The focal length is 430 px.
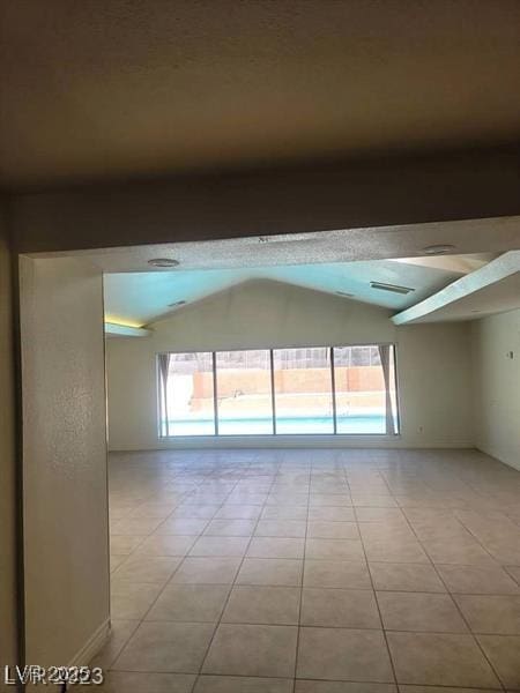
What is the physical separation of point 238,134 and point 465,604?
3106 millimetres

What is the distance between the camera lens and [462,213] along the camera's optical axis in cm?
173

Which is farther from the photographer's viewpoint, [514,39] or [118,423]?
[118,423]

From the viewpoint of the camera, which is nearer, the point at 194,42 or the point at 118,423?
the point at 194,42

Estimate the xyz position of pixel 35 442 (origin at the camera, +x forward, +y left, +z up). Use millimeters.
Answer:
(2021, 1047, -449)

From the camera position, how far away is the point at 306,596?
2.99 meters

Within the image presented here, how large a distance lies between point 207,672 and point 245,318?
6872mm

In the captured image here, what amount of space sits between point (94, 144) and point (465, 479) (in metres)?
6.04

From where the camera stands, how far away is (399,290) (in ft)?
20.7

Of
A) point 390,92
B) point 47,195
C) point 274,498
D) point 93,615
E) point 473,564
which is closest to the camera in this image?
point 390,92

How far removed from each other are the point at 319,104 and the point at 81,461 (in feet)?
6.90

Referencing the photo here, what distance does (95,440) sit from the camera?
2.56 m

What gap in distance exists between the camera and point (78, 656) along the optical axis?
2.29 m

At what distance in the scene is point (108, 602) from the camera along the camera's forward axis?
267 cm

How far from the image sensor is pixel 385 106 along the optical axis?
1.37 m

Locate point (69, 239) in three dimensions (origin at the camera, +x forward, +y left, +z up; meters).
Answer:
(1.99, 0.87, 0.49)

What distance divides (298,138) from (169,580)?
3179 mm

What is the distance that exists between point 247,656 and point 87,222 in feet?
7.92

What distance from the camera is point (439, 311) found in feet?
19.4

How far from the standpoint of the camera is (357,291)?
7188 mm

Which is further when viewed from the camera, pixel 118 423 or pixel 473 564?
pixel 118 423

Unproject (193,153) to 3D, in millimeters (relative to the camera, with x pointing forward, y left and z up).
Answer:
(1651, 253, 736)

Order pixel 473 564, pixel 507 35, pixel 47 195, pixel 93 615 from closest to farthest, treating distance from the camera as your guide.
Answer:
pixel 507 35 < pixel 47 195 < pixel 93 615 < pixel 473 564
